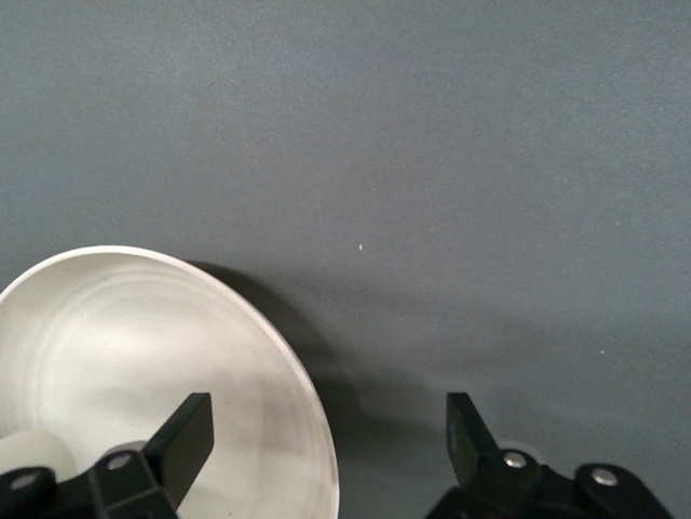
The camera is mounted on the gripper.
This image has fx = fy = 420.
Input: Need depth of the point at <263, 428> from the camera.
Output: 20.2 centimeters.
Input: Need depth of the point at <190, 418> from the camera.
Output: 13.2 centimeters.
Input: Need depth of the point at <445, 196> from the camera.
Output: 17.4 centimeters.
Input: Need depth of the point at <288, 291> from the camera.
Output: 19.4 centimeters.
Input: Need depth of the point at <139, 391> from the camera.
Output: 21.3 centimeters.
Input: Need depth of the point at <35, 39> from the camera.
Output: 20.1 centimeters.
